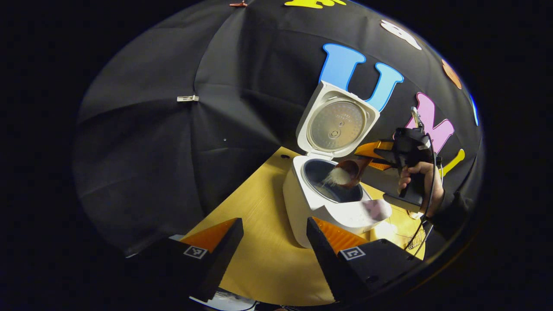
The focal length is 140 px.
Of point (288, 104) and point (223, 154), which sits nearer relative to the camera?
point (288, 104)

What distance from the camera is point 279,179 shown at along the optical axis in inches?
21.31

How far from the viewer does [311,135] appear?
39.6cm

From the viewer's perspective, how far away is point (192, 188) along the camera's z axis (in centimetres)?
64.2

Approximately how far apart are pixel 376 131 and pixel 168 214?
1.161 m

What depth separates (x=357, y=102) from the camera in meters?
0.311

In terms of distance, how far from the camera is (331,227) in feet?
0.368

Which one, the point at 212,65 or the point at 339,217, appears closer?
the point at 339,217

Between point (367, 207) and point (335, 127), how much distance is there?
27.2 centimetres

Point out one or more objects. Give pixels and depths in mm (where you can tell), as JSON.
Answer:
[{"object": "open rice cooker", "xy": [328, 203]}, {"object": "yellow table", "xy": [268, 259], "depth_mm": 242}, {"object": "lid", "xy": [337, 123], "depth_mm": 371}, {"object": "wooden spoon", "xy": [349, 172]}]

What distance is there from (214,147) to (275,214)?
1.596 ft

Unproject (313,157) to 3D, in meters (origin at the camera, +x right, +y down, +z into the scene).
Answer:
(0.126, -0.008, 0.450)

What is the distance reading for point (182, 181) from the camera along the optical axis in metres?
0.575

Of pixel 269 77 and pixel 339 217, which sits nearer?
pixel 339 217

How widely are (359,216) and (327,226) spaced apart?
0.476ft

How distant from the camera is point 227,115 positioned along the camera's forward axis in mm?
589

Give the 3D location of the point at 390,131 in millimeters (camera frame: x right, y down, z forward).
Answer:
(488, -131, 432)

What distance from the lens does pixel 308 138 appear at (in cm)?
40.1
